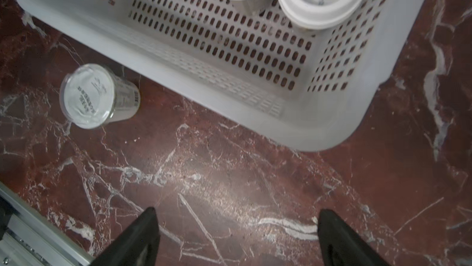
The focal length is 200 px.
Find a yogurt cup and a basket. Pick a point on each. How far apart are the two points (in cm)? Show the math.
Yogurt cup: pixel (99, 97), depth ≈ 23.6 cm
Basket: pixel (293, 85), depth ≈ 23.8 cm
Gap in the image plane ≈ 23.0 cm
Depth gap = 23.8 − 23.6 = 0.2 cm
Distance = √(gap in the image plane² + depth gap²) = √(23.0² + 0.2²) = 23.0 cm
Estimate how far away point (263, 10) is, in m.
0.244
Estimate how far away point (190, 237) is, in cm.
26.0
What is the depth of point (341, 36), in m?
0.188
